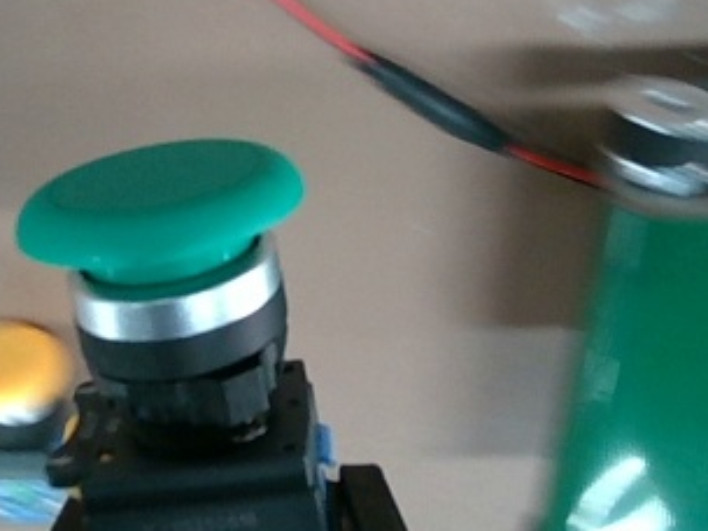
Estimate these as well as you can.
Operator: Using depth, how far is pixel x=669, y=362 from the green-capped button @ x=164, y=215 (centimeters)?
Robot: 20.3 centimeters
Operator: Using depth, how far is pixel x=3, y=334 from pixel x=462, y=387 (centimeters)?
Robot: 17.8 centimeters
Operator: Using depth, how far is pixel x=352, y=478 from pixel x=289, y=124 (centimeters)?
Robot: 15.9 centimeters
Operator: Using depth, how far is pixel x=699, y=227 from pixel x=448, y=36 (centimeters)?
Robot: 9.3 centimeters
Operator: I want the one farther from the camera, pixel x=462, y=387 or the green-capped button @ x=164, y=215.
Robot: Pixel x=462, y=387
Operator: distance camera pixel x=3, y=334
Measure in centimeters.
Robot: 32.4 centimeters
